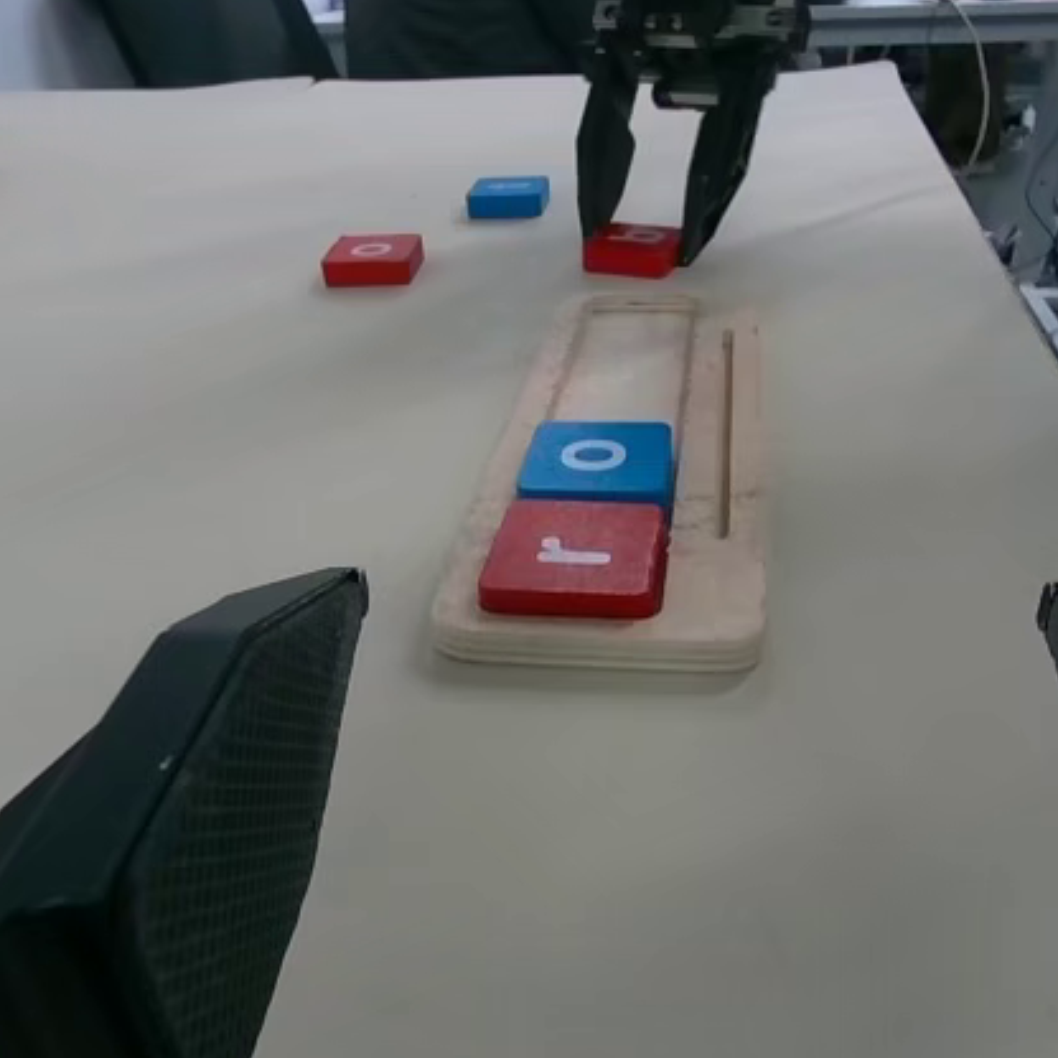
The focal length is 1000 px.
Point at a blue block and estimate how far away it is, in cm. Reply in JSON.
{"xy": [509, 199], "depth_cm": 40.5}
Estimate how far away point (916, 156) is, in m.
0.473
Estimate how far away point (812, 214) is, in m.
0.402
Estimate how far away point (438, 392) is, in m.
0.275
